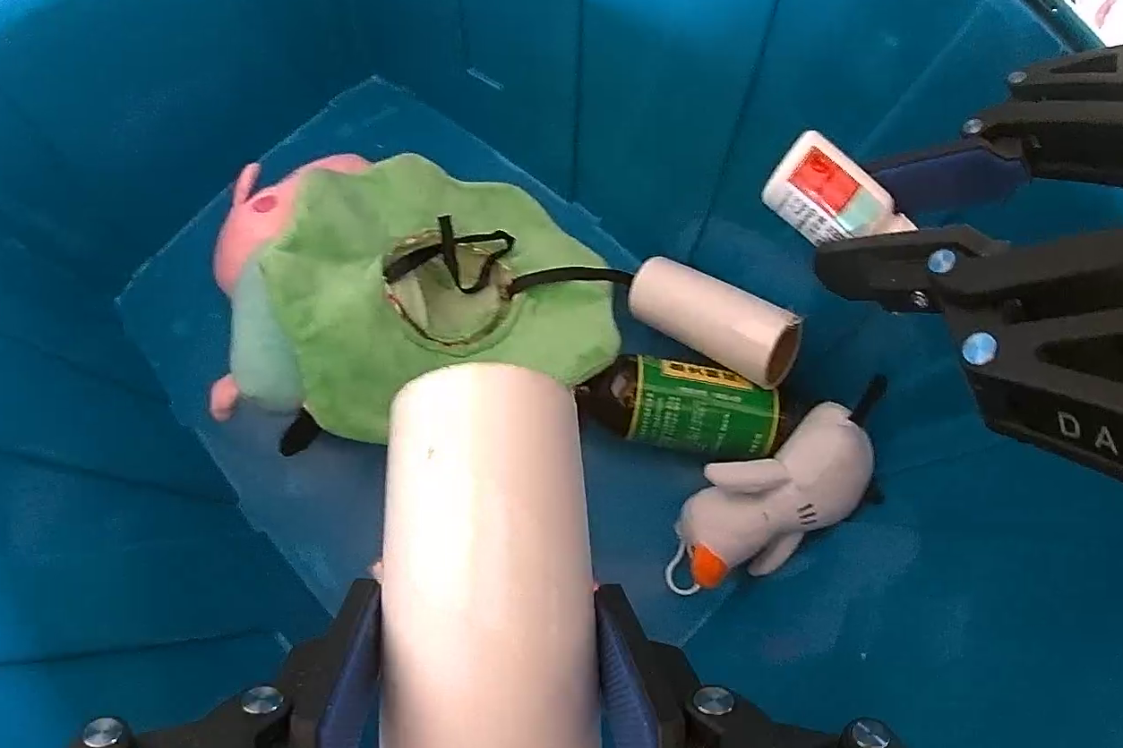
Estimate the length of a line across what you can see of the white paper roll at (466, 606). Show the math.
Actual size ~ 4.0 cm
Endpoints: (383, 609), (592, 604)
Apparent size = sqrt((592 - 383)**2 + (609 - 604)**2) = 209 px
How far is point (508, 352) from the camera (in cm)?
25.7
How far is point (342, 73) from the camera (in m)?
0.334
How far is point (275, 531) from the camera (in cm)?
28.9
